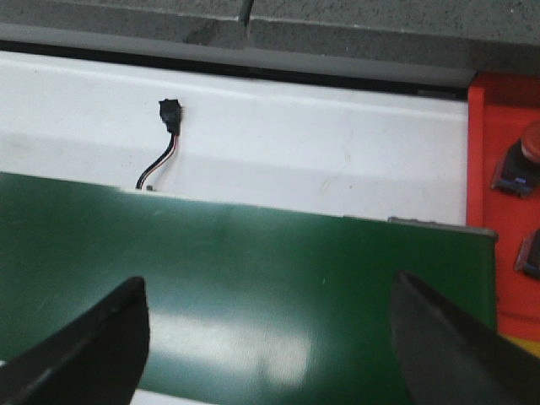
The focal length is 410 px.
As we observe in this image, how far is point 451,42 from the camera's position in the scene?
0.354 meters

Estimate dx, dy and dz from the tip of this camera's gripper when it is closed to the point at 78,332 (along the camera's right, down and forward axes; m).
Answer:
(-0.041, -0.004, -0.032)

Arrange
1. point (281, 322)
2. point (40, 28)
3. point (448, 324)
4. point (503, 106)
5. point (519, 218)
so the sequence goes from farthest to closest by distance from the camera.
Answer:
1. point (40, 28)
2. point (503, 106)
3. point (519, 218)
4. point (281, 322)
5. point (448, 324)

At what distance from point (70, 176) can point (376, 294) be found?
0.326 metres

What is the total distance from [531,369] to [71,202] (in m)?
0.342

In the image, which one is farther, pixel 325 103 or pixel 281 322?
pixel 325 103

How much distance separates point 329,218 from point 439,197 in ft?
0.443

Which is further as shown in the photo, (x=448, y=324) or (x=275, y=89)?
(x=275, y=89)

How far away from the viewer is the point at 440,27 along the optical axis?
13.90 inches

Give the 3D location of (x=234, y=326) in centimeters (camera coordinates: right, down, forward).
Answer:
(-2.3, 9.4, 29.4)

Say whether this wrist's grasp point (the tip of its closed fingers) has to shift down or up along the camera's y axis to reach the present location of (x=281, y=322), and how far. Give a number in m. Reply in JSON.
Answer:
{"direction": "down", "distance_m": 0.059}

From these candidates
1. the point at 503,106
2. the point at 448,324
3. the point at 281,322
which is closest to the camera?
the point at 448,324

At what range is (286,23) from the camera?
0.373m

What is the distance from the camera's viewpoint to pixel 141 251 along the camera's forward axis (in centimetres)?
32.1

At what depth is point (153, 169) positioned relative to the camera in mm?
414

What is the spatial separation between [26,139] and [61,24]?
0.129 meters

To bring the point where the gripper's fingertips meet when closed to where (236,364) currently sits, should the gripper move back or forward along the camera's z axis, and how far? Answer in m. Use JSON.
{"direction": "forward", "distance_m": 0.167}

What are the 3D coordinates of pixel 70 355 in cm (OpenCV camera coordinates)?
(-3.5, 2.9, 7.5)

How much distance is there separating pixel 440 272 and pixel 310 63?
0.816 ft

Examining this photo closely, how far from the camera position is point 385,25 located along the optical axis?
359 millimetres

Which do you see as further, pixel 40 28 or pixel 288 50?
pixel 40 28

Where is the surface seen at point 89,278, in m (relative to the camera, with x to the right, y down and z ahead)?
(-0.134, 0.065, 0.316)

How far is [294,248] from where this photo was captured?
312mm

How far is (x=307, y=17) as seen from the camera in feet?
1.215

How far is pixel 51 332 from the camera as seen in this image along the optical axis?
0.992 feet

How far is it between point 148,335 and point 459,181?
1.177 ft

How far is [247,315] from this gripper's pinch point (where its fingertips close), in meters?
0.188
